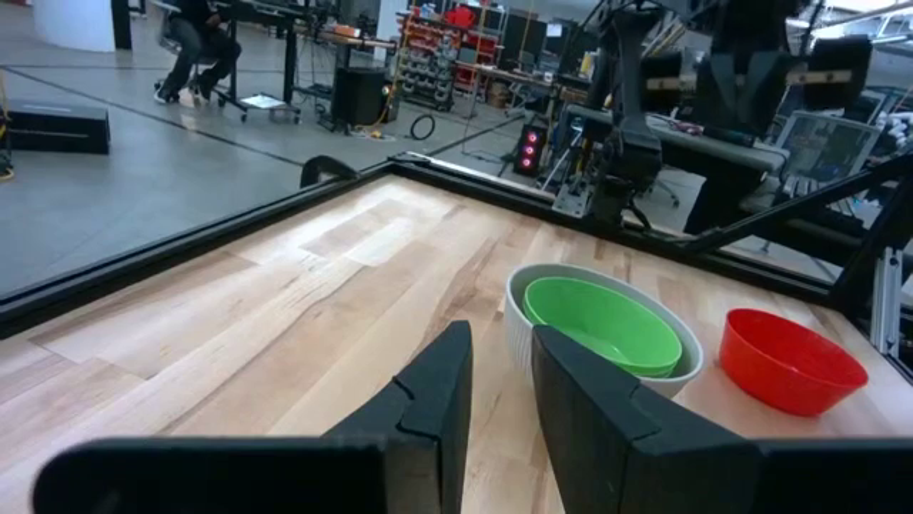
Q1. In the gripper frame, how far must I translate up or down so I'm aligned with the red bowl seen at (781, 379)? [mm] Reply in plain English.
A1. Should be 191 millimeters down.

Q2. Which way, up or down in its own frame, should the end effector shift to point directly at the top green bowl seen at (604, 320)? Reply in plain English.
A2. Shift down.

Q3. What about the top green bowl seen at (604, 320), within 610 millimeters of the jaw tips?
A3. Yes

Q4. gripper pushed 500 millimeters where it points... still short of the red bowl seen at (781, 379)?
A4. No

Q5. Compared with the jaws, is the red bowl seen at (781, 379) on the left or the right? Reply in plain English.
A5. Right.

